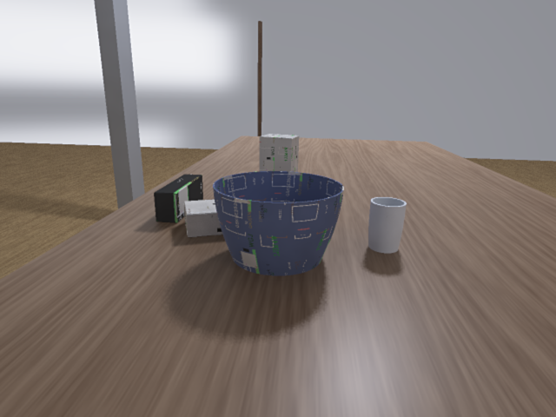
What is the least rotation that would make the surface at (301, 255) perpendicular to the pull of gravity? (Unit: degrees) 73
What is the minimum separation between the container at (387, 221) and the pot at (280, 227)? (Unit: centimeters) 3.6
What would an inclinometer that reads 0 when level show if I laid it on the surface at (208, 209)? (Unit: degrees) 2
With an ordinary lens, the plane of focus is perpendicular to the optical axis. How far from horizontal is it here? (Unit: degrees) 72
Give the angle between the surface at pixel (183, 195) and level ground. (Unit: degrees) 89
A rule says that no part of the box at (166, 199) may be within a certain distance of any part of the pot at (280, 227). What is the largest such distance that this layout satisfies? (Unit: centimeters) 8.4
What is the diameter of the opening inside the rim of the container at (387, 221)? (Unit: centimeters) 2.9
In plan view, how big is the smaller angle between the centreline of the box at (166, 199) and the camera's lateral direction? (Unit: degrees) 84
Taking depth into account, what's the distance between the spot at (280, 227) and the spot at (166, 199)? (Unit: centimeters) 18.4
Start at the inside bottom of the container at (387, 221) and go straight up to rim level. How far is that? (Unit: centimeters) 4.4
